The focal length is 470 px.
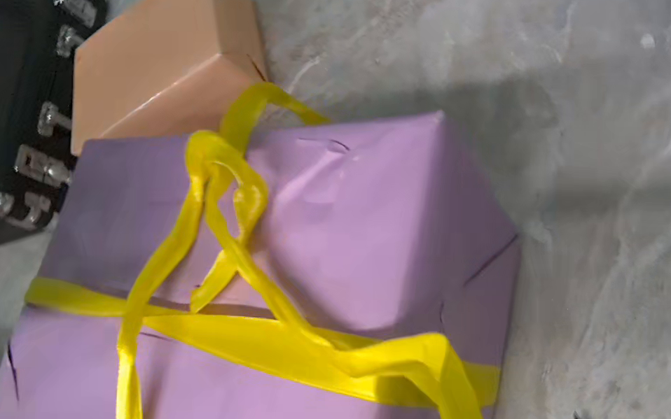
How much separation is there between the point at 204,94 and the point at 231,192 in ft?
0.814

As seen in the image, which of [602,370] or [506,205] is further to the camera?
[506,205]

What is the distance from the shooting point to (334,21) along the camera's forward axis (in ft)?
1.451

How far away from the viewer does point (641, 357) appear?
221mm

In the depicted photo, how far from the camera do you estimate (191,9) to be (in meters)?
0.452

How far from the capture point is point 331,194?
0.202m

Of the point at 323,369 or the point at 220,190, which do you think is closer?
the point at 323,369

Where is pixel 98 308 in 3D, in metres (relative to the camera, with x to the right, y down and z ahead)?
(-0.111, 0.047, 0.252)

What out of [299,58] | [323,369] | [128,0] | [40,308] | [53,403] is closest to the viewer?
[323,369]

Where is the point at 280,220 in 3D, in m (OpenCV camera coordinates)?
(-0.021, 0.005, 0.210)

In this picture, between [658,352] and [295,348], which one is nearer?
[295,348]

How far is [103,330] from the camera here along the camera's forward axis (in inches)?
9.72

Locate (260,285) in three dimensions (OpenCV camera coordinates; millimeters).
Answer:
(-28, 29, 193)

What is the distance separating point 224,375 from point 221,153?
0.085 m

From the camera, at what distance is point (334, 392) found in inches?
6.53

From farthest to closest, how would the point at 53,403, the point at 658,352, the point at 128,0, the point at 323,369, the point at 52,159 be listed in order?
the point at 128,0, the point at 52,159, the point at 53,403, the point at 658,352, the point at 323,369

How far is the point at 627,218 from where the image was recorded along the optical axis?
9.87 inches

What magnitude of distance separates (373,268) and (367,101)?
233 mm

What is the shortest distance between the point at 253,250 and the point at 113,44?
1.224 feet

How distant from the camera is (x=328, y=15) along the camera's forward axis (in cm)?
45.0

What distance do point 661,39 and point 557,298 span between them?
0.169 m

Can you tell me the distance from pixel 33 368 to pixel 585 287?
0.969ft

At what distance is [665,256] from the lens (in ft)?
0.763
